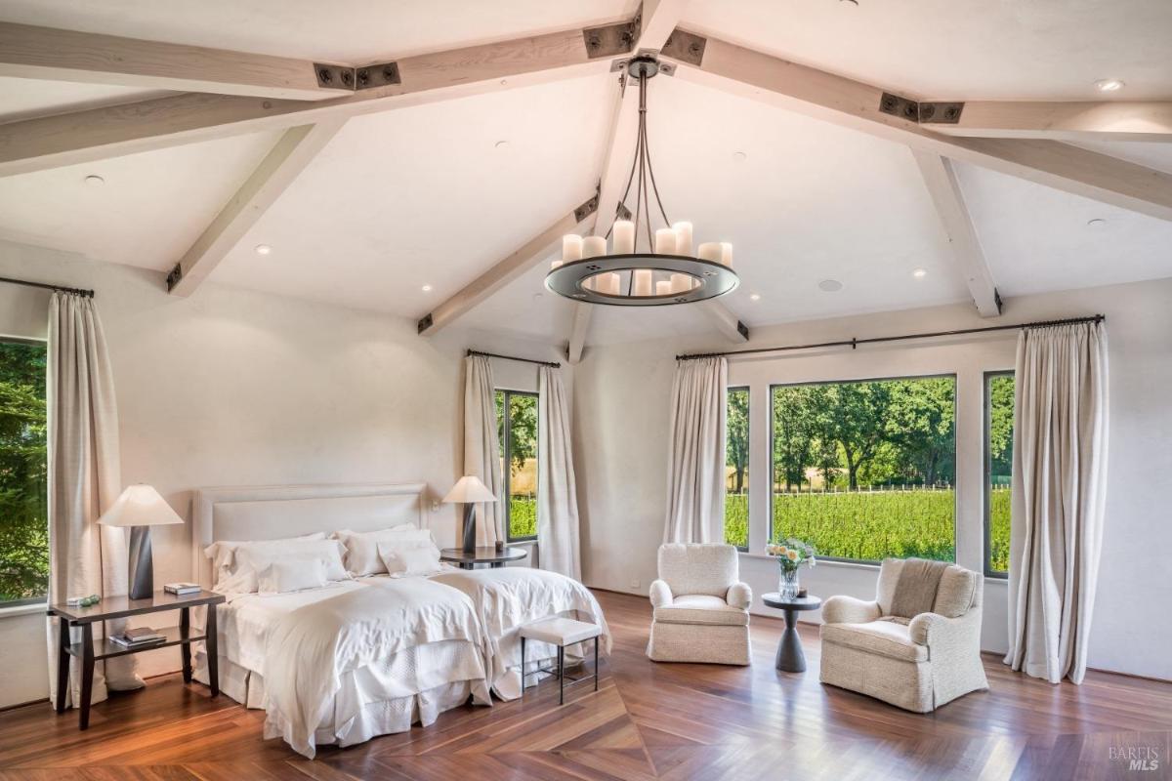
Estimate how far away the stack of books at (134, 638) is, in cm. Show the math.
Opposite edges: (113, 641), (163, 634)
Actual span ≈ 31.0 cm
Apparent span = sqrt((163 - 113)^2 + (641 - 634)^2) = 50 px
Focal length ≈ 750 px
Distance from the camera = focal length * actual span / apparent span = 750 * 31.0 / 50 = 465.0 cm
